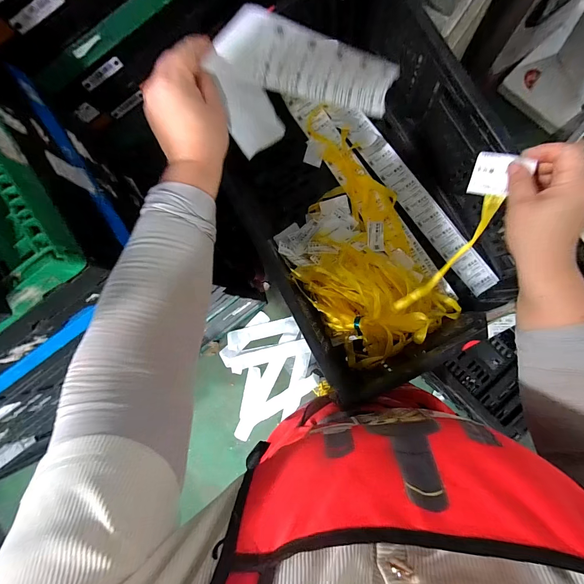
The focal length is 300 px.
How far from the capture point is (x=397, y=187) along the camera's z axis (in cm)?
62.9

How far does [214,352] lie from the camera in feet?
4.175

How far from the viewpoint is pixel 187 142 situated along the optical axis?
0.287 m

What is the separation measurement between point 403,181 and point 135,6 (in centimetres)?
55.9

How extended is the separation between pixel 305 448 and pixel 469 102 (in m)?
0.502

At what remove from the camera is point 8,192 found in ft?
0.950

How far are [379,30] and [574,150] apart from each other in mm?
446

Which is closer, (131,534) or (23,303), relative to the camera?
(131,534)

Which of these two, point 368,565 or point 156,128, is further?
point 156,128

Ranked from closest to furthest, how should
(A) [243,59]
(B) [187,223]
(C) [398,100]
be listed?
(B) [187,223] → (A) [243,59] → (C) [398,100]

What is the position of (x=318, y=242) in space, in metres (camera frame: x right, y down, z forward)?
(0.055, -0.099, 0.603)

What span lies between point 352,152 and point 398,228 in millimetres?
190

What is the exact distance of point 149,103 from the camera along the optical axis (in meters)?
0.282

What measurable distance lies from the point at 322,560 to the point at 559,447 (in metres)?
0.290

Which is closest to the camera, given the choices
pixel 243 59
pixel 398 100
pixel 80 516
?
pixel 80 516

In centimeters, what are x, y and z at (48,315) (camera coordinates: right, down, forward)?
(-28.8, 2.8, 37.1)

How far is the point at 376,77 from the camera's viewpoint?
0.397 metres

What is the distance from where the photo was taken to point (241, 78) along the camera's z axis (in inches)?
12.74

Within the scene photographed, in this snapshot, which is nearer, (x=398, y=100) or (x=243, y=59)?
(x=243, y=59)

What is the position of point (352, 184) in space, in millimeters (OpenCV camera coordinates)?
(128, -226, 629)

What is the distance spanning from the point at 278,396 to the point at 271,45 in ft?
3.814

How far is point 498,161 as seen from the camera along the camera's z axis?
328 mm

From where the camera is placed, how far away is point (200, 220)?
27.9 cm
